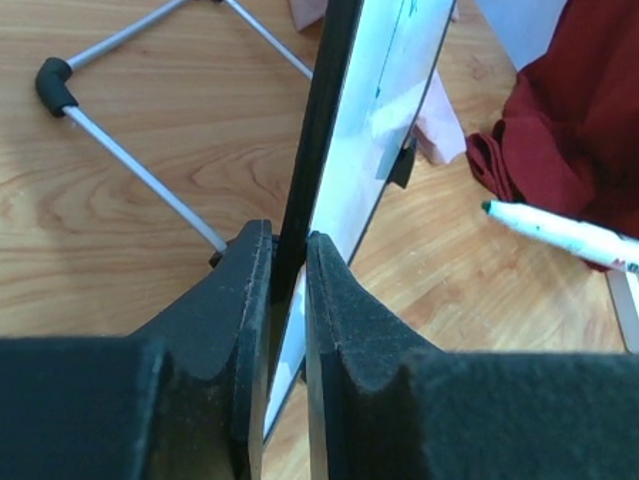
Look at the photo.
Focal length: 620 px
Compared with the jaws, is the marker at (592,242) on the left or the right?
right

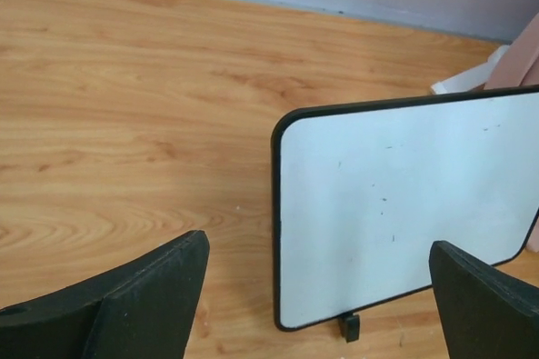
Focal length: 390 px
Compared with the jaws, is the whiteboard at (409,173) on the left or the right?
right

